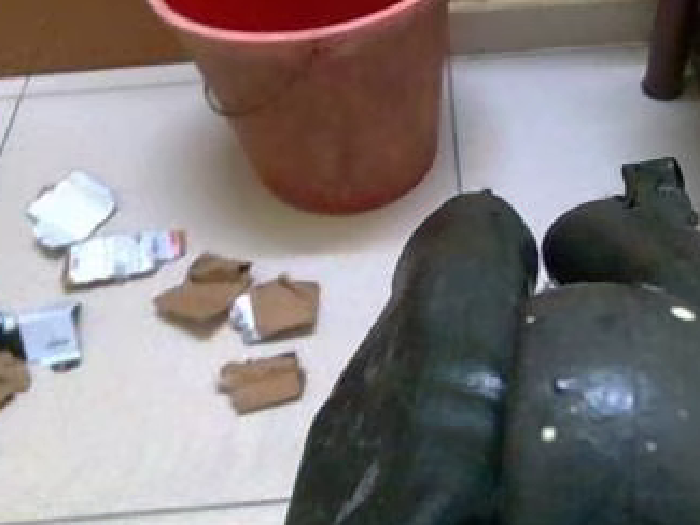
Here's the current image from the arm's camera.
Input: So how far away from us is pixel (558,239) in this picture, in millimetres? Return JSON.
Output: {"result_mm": 89}
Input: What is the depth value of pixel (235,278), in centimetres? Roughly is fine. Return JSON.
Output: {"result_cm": 97}
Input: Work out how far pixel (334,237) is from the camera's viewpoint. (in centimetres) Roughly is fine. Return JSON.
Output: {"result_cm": 99}
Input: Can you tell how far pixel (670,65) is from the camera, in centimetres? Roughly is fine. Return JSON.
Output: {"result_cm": 98}
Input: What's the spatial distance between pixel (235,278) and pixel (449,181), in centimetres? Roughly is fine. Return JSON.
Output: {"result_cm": 26}
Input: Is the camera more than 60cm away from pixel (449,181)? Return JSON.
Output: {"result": true}
